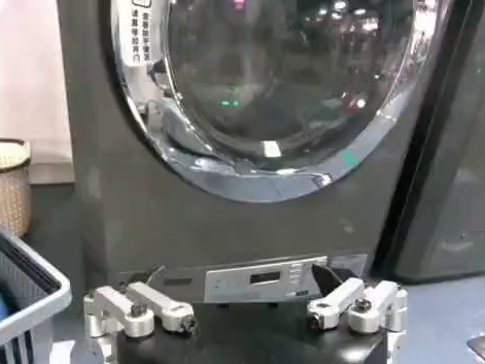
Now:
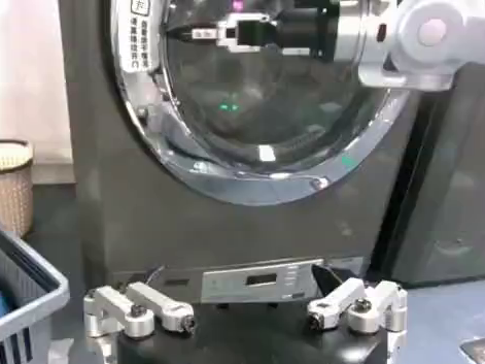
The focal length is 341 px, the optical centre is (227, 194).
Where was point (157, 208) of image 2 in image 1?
[159, 207]
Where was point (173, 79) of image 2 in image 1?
[175, 75]
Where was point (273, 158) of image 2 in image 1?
[278, 153]
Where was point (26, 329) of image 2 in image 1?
[27, 332]
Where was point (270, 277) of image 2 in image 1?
[273, 276]
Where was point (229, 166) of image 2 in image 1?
[232, 162]
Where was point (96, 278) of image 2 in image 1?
[97, 278]
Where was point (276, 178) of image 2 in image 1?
[280, 175]
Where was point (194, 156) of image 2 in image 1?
[195, 152]
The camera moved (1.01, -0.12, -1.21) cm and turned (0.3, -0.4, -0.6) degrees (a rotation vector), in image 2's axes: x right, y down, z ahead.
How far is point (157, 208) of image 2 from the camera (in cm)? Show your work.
In image 1: (159, 207)
Lens distortion: small
With the camera's turn undone = (159, 207) rotated by (-0.3, 0.4, 0.6) degrees = (161, 208)
Shift in x = 161 - 157 = 4 px, too small to triangulate
Depth ≈ 60.4 cm
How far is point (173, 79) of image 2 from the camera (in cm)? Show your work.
In image 1: (175, 75)
Lens distortion: small
With the camera's turn undone = (175, 75) rotated by (-0.3, 0.4, 0.6) degrees = (179, 77)
Shift in x = 179 - 173 = 6 px, too small to triangulate
Depth ≈ 51.1 cm
